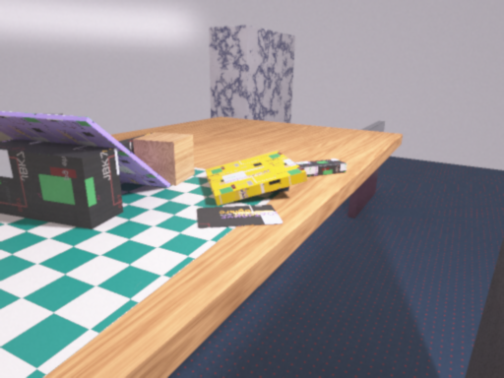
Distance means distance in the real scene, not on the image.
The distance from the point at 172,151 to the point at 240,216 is 5.7 in.
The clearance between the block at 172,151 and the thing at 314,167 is 5.5 in.
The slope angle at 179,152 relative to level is 90 deg.
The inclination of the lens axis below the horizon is 19 deg.
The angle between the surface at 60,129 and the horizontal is 38 deg.
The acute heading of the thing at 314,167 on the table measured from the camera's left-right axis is 23 deg.
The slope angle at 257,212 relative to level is 0 deg.
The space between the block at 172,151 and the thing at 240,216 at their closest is 3.5 in.
